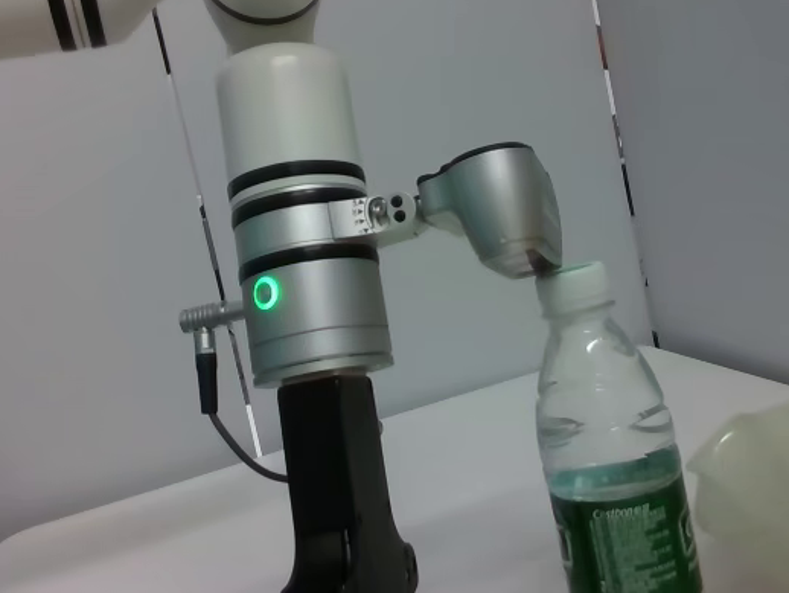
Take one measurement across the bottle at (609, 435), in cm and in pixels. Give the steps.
Actual size ≈ 5.7 cm
Edge pixels: (541, 450), (670, 422)
Size in the image = √((670 − 541)² + (450 − 422)²) = 132 px
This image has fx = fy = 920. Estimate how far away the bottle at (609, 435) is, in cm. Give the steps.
Distance from the camera = focal length × actual size / size in the image = 920 × 5.7 / 132 = 39.7 cm
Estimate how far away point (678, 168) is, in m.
0.819
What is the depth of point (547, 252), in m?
0.380
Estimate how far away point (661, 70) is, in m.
0.809
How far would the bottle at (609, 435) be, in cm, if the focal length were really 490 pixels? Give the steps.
Distance from the camera = focal length × actual size / size in the image = 490 × 5.7 / 132 = 21.2 cm
